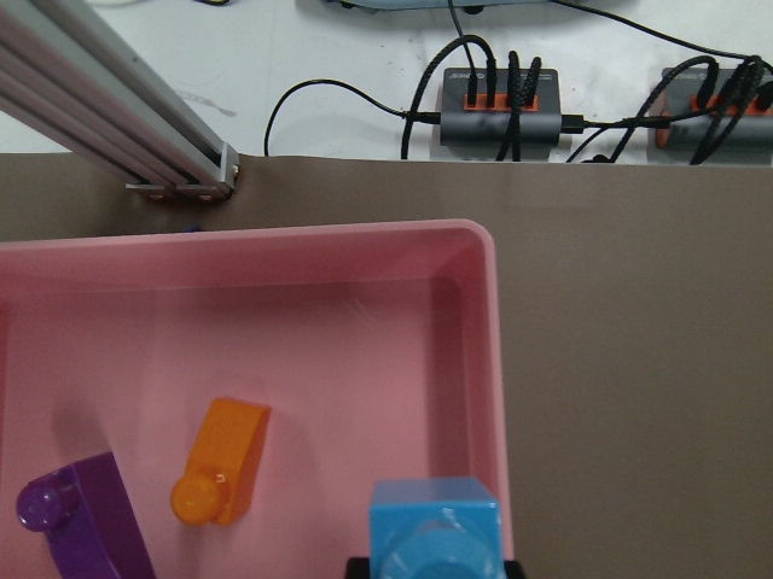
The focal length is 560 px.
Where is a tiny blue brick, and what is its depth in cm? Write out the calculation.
Position in the image: (435, 525)
Edge pixels: (370, 528), (500, 528)
Span in the image = 500 - 370 = 130 px
Physical span ≈ 3.4 cm
Distance from the camera = focal length * physical span / span in the image = 560 * 3.4 / 130 = 14.6 cm
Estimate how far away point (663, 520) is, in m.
0.320
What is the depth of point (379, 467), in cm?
33.7
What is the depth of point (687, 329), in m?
0.333
